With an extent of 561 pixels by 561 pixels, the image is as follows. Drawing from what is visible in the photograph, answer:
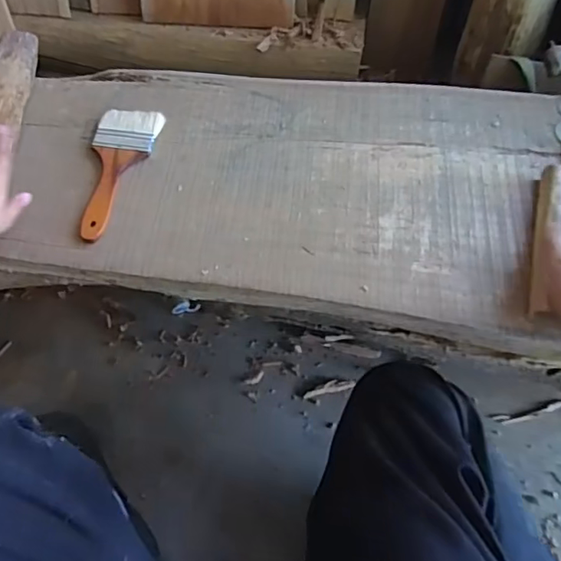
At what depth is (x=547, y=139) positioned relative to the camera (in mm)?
629

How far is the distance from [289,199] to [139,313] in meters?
0.382

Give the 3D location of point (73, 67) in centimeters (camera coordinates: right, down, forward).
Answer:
(-35.3, -36.3, 83.8)

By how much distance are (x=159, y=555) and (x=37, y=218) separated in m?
0.461

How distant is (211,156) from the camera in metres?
0.610

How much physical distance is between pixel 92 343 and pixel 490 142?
24.81 inches

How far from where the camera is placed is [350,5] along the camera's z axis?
834 mm

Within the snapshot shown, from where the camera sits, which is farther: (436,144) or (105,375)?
(105,375)

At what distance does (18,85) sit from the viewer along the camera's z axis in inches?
22.92

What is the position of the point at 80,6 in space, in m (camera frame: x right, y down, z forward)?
(-0.345, -0.474, 0.835)

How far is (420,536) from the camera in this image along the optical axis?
51.2cm

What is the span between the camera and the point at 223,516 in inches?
29.15

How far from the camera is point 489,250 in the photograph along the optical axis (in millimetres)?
574

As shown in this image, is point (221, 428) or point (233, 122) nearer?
point (233, 122)

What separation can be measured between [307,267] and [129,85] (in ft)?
1.110

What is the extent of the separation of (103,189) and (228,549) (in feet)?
1.576

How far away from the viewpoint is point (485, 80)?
75.8 cm

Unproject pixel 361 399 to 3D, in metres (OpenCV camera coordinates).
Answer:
(0.086, 0.128, 0.626)

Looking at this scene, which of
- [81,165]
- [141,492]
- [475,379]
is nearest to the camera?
[81,165]

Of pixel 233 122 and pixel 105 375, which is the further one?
pixel 105 375

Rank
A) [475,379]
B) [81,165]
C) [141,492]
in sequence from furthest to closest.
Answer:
[475,379]
[141,492]
[81,165]

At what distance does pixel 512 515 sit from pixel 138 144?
54.5 centimetres

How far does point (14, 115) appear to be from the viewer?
57.2cm
